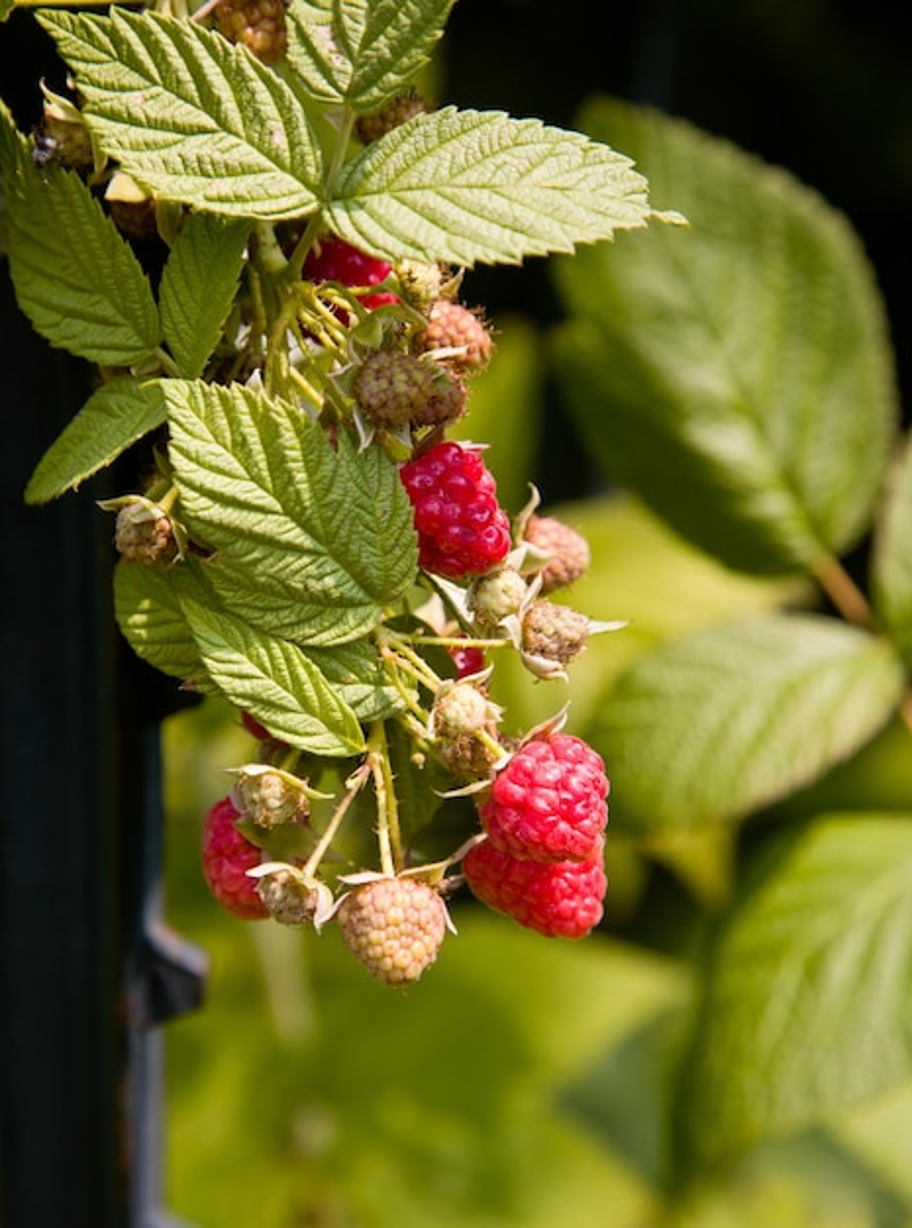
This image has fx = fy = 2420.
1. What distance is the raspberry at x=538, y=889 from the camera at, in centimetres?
34.6 cm
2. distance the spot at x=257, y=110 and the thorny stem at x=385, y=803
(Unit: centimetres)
9.7 cm
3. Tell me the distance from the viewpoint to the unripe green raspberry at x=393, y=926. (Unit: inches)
12.9 in
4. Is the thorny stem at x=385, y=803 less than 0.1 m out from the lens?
nope
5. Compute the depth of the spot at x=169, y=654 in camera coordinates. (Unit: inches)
13.5 in
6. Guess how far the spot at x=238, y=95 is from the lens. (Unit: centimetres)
33.2 cm
